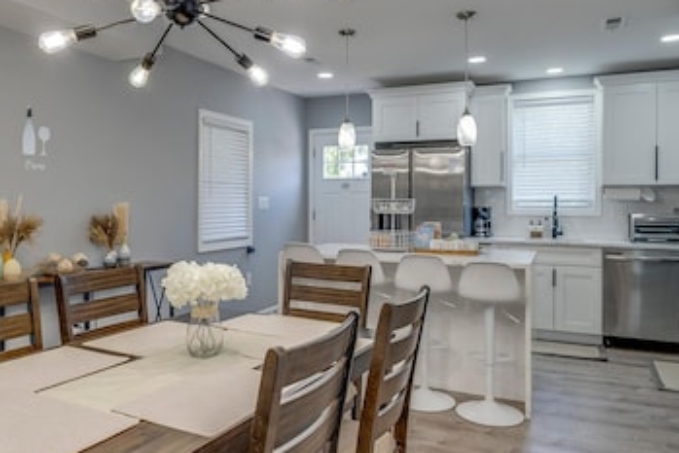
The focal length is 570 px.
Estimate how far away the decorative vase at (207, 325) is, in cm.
201.8
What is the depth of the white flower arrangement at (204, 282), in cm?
200.4
